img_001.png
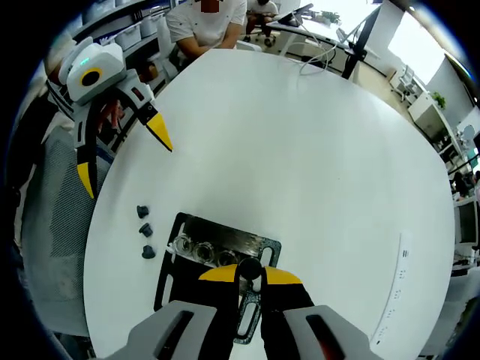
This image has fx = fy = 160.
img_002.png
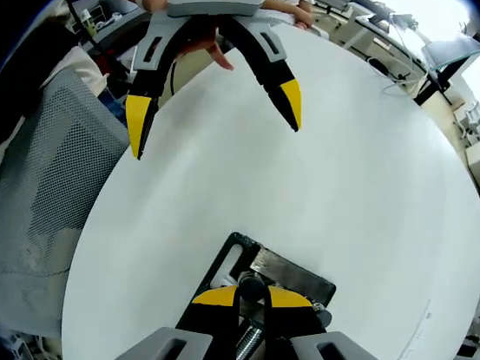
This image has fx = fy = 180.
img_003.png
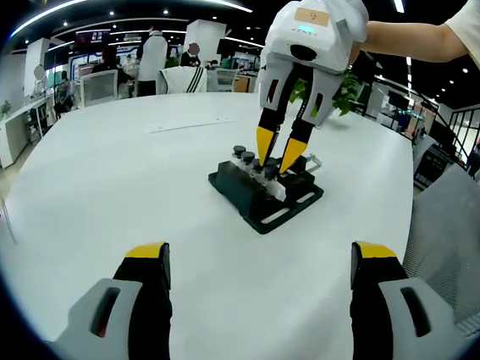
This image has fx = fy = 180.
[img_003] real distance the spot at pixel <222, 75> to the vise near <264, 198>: 3055 millimetres
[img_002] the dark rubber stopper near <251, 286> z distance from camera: 112 millimetres
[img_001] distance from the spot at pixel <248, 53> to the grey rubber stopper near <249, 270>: 544 millimetres
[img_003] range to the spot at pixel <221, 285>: 152 millimetres
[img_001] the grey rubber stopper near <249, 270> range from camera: 107 millimetres
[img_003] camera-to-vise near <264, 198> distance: 223 millimetres
